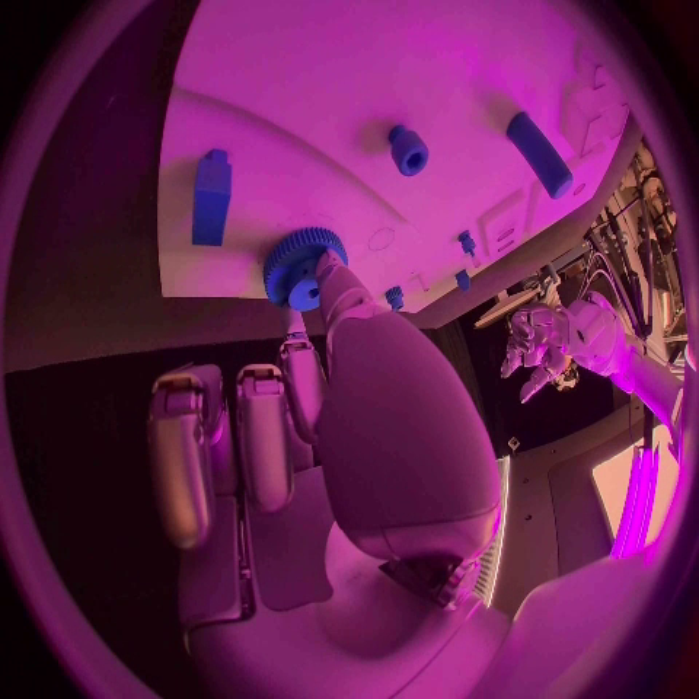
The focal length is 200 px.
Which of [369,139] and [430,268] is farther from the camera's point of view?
[430,268]

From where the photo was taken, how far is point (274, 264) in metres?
0.11

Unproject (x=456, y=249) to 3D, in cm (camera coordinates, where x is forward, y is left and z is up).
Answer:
(19.1, -12.8, 9.1)

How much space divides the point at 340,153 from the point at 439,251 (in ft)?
0.51

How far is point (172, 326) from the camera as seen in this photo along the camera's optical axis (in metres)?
0.14

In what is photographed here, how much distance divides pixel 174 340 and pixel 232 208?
0.15 m

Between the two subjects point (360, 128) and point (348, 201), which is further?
point (348, 201)

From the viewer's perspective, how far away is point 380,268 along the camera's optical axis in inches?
7.18

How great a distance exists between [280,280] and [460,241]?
0.17 metres

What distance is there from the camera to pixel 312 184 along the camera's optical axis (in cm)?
8.4

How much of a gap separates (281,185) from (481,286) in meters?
0.46

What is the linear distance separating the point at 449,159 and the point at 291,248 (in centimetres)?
10.0

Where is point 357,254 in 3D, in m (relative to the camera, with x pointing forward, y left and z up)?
(0.150, -0.011, 0.061)

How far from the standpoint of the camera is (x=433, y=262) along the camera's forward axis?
0.20 m

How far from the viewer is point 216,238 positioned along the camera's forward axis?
62 millimetres

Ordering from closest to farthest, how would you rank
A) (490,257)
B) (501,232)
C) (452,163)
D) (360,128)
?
(360,128) → (452,163) → (501,232) → (490,257)

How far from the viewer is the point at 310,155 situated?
0.07 m

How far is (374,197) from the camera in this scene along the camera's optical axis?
102 millimetres

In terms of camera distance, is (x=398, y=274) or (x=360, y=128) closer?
(x=360, y=128)

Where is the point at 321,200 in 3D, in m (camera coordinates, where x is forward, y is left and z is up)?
(0.095, 0.012, 0.065)

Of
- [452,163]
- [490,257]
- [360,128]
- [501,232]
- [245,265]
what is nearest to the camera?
[360,128]

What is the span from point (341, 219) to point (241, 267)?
70 mm

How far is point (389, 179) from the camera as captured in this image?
0.09 meters
